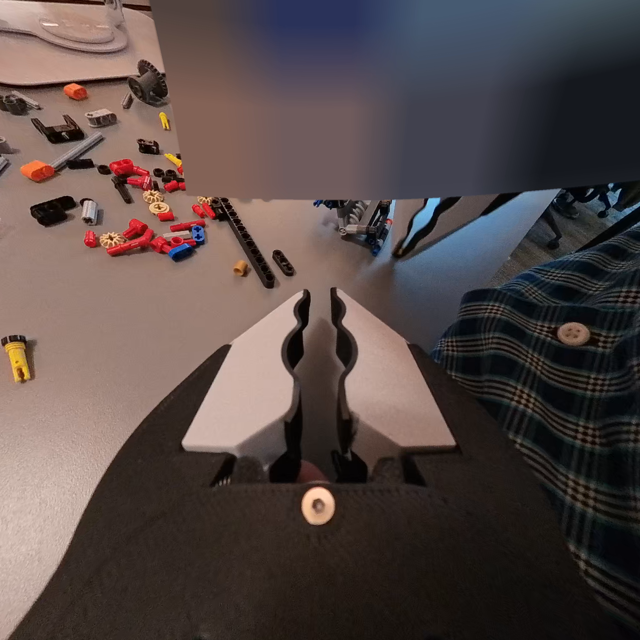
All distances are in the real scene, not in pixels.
The straight-line distance between the spot at (163, 232) and the spot at (420, 399) is 19.6 cm.
The spot at (420, 399) sits 7.4 cm from the camera.
The distance from the camera to the spot at (550, 265) is 15.1 cm.
From where the picture was taken, the spot at (75, 420) is about 12.1 cm away.
The distance between the lens and the spot at (41, 336) is 13.5 cm.
The range from the camera to the spot at (163, 232) is 18.7 cm.
The estimated depth of the spot at (290, 322) from the camera is 10.5 cm.
